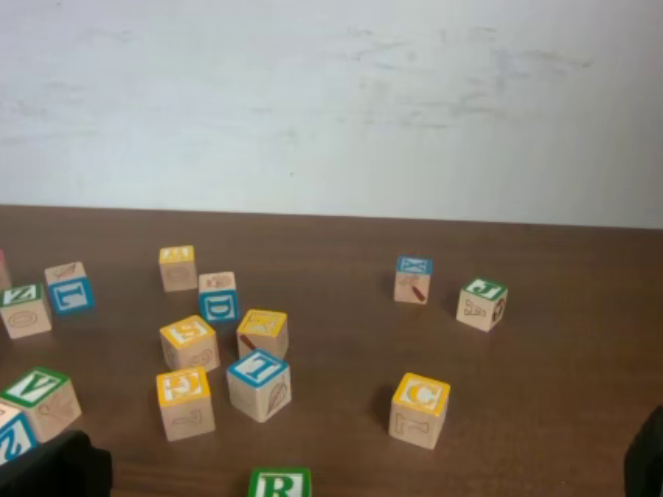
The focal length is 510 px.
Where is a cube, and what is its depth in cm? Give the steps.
Location: (420, 401)
Edge pixels: (408, 442), (428, 380)
Size in the image = sqrt((428 - 408)^2 + (442 - 380)^2) = 65 px
Actual size ≈ 4.0 cm
Depth = focal length * actual size / size in the image = 510 * 4.0 / 65 = 31.4 cm
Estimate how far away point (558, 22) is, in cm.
51.2
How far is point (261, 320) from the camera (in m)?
0.374
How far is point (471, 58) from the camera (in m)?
0.532
